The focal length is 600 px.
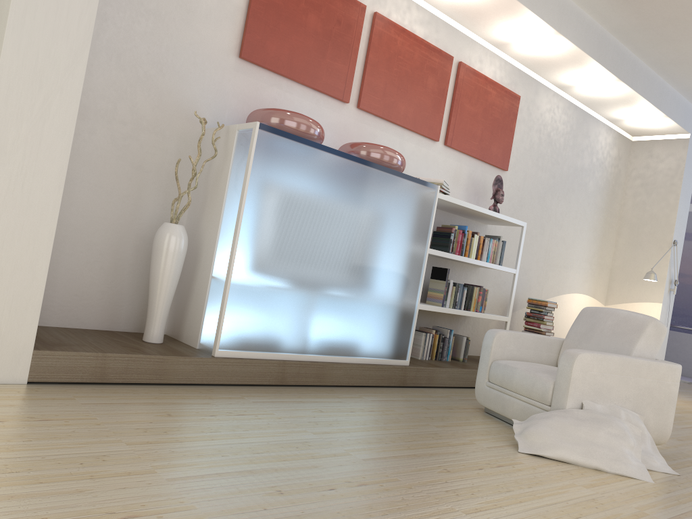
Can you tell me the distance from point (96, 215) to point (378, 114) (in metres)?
2.42

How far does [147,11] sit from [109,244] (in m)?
1.46

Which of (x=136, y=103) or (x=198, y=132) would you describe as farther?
(x=198, y=132)

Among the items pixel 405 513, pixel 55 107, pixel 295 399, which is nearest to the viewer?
pixel 405 513

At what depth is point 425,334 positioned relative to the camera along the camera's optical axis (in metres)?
5.09

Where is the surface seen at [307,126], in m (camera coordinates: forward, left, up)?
(3.83, 0.25, 0.85)

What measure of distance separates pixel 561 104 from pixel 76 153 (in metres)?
5.33

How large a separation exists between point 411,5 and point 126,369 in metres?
3.82

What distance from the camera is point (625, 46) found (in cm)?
618

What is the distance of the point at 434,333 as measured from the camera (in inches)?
204

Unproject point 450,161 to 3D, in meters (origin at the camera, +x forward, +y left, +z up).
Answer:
(5.67, -0.99, 0.93)

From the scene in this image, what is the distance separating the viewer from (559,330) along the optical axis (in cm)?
726

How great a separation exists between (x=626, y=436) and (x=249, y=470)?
84.0 inches

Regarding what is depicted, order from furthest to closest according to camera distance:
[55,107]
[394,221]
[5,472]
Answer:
[394,221], [55,107], [5,472]

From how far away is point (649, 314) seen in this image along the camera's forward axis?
753 cm

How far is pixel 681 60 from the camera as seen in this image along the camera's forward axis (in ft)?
20.6

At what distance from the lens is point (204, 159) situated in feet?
12.9

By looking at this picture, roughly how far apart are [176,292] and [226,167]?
91 cm

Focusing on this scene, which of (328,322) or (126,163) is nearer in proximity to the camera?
(126,163)

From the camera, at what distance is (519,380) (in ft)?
12.4

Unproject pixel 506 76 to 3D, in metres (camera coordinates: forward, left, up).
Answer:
(6.10, -1.63, 1.87)

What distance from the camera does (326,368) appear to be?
399 centimetres

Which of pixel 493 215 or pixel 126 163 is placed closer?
pixel 126 163
